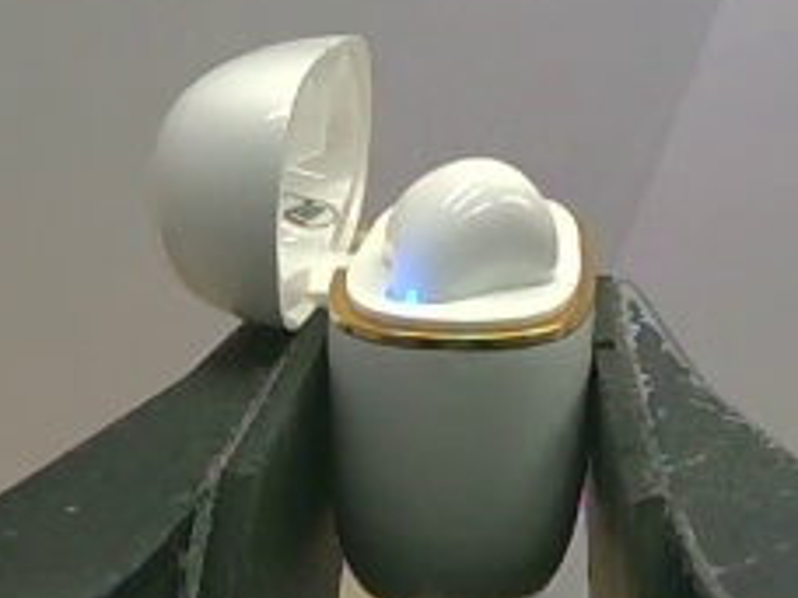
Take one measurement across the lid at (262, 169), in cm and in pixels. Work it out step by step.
Physical size ≈ 2.4 cm
Edge pixels: (262, 50), (262, 323)
Apparent size = 323 - 50 = 273 px
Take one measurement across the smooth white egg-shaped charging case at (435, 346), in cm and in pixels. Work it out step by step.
Physical size ≈ 5.1 cm
Edge pixels: (262, 51), (559, 558)
Apparent size = sqrt((559 - 262)^2 + (558 - 51)^2) = 588 px
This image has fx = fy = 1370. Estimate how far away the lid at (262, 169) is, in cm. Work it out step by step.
Distance = focal length * physical size / apparent size = 1370 * 2.4 / 273 = 12.0 cm
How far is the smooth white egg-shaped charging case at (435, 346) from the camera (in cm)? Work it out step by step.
Distance = focal length * physical size / apparent size = 1370 * 5.1 / 588 = 11.9 cm
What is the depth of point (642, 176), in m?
1.091
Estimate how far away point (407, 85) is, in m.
0.911
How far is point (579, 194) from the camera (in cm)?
105.0
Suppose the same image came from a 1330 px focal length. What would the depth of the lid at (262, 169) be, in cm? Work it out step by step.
Distance = focal length * physical size / apparent size = 1330 * 2.4 / 273 = 11.7 cm
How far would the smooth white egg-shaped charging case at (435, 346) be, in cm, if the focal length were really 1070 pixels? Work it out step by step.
Distance = focal length * physical size / apparent size = 1070 * 5.1 / 588 = 9.3 cm
